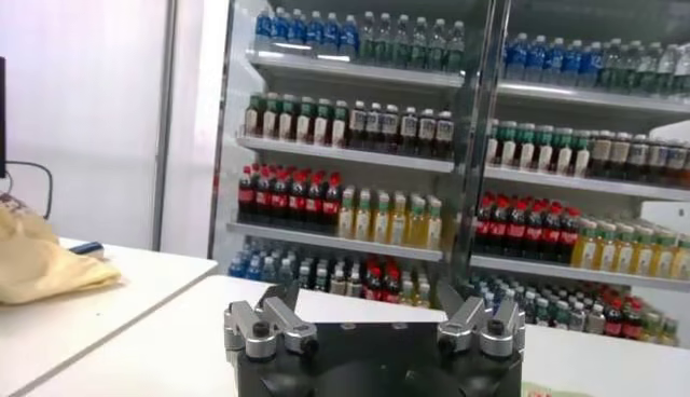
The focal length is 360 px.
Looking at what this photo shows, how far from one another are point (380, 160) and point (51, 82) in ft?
6.916

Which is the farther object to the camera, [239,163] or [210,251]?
[239,163]

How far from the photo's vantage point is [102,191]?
2161 millimetres

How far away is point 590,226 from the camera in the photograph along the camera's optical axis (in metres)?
1.419

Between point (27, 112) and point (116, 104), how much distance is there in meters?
0.565

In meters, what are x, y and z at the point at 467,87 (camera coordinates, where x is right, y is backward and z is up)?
(0.479, -1.387, 0.454)

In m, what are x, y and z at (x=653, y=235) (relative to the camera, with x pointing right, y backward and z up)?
(1.228, -1.400, -0.125)

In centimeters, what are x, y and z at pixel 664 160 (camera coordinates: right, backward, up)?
(127.2, -140.2, 17.5)

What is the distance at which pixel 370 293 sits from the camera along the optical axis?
4.781ft

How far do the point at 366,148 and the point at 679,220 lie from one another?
4.556 feet

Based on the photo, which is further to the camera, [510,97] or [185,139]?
[185,139]

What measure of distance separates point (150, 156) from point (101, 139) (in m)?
0.318

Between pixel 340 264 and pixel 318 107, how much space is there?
68.7 cm

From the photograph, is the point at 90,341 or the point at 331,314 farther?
the point at 331,314

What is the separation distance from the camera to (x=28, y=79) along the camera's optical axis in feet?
6.973

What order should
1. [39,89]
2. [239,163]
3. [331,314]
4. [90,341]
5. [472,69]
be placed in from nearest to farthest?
[90,341] → [331,314] → [472,69] → [239,163] → [39,89]

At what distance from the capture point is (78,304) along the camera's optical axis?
0.503m

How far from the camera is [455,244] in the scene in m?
1.332

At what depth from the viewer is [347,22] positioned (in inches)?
58.35

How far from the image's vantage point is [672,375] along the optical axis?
20.35 inches

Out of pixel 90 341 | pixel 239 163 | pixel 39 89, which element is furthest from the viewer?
pixel 39 89

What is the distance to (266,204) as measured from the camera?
4.837 ft

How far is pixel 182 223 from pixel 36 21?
4.805 ft
